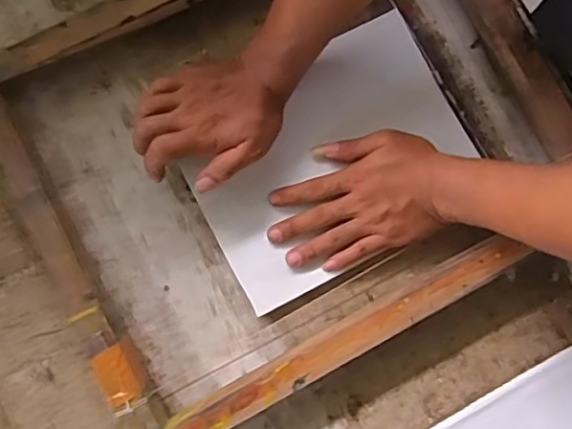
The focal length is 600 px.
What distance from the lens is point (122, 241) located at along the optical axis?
589 mm

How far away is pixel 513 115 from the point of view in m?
0.608

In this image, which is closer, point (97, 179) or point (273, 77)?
point (273, 77)

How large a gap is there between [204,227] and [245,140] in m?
0.115

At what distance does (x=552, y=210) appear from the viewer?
1.384 feet

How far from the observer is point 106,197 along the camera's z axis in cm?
58.7

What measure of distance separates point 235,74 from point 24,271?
0.917 feet

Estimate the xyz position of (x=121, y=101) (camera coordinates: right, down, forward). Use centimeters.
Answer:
(-16.6, -11.7, 58.9)

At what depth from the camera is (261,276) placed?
1.934 feet

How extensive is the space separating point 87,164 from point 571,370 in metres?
0.511

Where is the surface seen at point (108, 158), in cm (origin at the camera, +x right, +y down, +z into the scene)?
(-17.8, -5.8, 58.8)

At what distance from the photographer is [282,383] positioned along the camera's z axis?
1.803 ft

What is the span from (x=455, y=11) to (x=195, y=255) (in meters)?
0.363

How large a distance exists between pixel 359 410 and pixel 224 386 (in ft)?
0.437

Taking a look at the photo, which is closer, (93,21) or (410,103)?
(93,21)

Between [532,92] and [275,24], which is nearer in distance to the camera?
[275,24]

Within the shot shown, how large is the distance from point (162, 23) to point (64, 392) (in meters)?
0.373

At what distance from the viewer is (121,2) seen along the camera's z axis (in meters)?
0.539

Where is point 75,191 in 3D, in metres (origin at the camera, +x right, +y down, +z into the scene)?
(-0.209, -0.025, 0.584)

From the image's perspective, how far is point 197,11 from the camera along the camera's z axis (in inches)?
23.43

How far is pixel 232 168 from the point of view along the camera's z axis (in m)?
0.529
